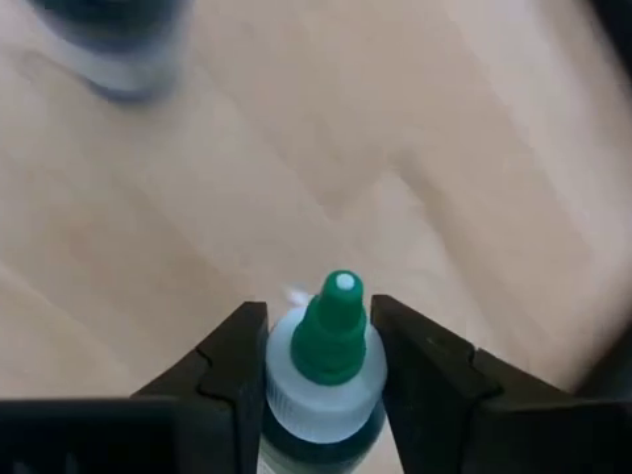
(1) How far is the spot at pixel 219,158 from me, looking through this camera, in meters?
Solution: roughly 0.155 meters
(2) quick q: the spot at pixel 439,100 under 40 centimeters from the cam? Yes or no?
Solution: yes
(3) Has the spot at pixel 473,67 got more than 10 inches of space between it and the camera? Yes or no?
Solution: no
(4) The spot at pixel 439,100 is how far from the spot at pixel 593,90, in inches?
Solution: roughly 3.6 inches
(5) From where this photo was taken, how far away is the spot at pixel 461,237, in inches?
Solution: roughly 8.0 inches
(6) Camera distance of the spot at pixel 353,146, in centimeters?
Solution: roughly 17.5 centimeters
